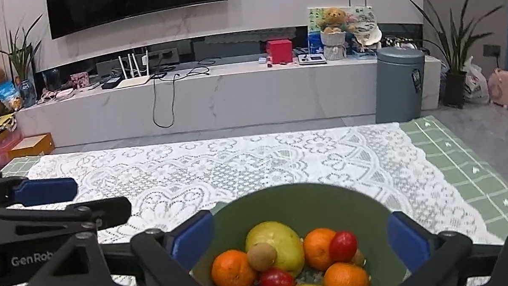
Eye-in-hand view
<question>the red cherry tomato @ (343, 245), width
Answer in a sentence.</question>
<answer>A grasp on the red cherry tomato @ (343, 245) requires a jaw opening of about 28mm.</answer>
